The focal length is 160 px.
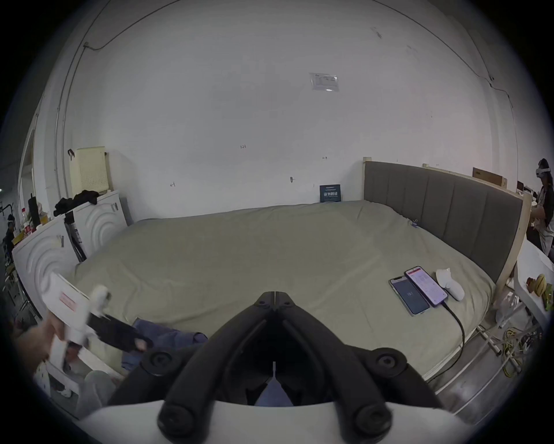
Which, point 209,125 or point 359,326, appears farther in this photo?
point 209,125

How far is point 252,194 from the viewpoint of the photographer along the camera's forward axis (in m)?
1.235

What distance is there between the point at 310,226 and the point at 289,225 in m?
0.111

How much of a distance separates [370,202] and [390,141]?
0.654 metres

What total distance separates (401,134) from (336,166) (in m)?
0.785

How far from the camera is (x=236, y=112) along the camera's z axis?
1.014 metres

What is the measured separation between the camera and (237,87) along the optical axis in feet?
3.078

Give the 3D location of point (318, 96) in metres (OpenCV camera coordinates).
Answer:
(0.315, -0.956, 0.988)

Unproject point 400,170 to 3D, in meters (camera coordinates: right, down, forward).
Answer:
(0.690, -0.288, 0.714)

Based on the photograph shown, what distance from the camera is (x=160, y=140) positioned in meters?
1.030

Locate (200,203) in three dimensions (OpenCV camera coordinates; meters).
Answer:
(-0.615, -0.156, 1.236)

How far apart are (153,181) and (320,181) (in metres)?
1.416

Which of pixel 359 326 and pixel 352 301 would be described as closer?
pixel 359 326

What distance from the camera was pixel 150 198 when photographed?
3.911ft

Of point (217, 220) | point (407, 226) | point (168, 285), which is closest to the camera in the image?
point (168, 285)

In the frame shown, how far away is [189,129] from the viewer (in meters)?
1.029

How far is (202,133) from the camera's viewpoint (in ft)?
3.449

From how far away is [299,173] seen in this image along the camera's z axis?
47.25 inches

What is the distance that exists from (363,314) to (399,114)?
5.485 ft

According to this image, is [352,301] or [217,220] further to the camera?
[217,220]

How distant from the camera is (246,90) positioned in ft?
3.122

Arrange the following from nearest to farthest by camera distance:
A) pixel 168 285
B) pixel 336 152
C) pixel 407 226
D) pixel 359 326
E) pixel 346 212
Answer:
pixel 359 326, pixel 168 285, pixel 407 226, pixel 346 212, pixel 336 152

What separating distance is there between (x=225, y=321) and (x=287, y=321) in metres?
0.346
